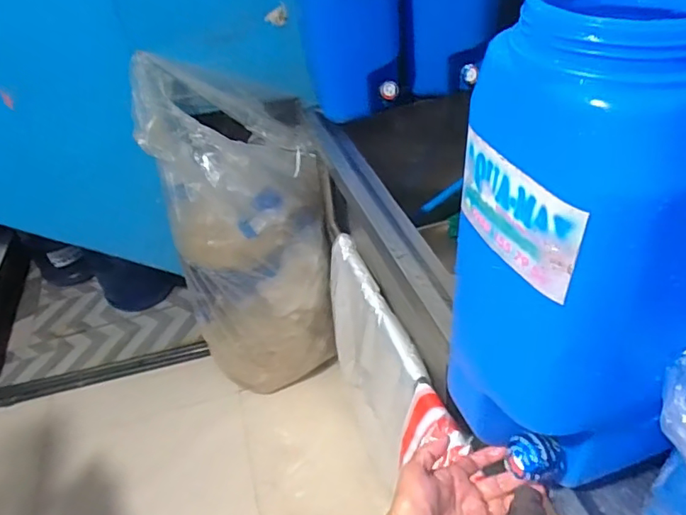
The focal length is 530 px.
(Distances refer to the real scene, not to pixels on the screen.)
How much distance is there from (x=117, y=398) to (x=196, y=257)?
0.736 metres

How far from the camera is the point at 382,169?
4.360ft

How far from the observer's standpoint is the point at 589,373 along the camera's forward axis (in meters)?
0.373

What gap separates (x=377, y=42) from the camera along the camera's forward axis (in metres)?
1.048

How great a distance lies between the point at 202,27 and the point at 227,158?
0.399 m

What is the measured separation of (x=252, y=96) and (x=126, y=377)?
41.45 inches

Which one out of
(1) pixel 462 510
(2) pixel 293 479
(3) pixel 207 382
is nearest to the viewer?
(1) pixel 462 510

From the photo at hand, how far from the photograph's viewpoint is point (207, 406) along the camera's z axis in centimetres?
168.9

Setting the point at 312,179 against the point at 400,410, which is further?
the point at 312,179

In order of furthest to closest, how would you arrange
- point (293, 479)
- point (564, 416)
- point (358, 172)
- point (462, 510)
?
point (293, 479), point (358, 172), point (462, 510), point (564, 416)

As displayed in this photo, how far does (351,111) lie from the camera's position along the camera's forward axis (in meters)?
1.114

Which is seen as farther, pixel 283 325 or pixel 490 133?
pixel 283 325

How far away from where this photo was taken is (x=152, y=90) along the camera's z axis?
4.009 feet

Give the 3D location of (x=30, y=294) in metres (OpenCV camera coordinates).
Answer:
(-1.301, 0.154, 2.187)

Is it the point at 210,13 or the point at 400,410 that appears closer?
the point at 400,410

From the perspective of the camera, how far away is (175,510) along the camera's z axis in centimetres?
145.1

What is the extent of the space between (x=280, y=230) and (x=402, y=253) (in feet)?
1.742

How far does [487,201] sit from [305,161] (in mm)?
949

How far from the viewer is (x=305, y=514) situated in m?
1.384

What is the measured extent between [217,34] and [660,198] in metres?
1.277

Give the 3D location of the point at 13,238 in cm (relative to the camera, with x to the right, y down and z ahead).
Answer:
(-129.2, -7.4, 206.4)

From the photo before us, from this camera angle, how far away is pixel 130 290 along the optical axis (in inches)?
79.51

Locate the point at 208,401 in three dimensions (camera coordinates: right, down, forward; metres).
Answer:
(-0.432, 0.461, 1.704)
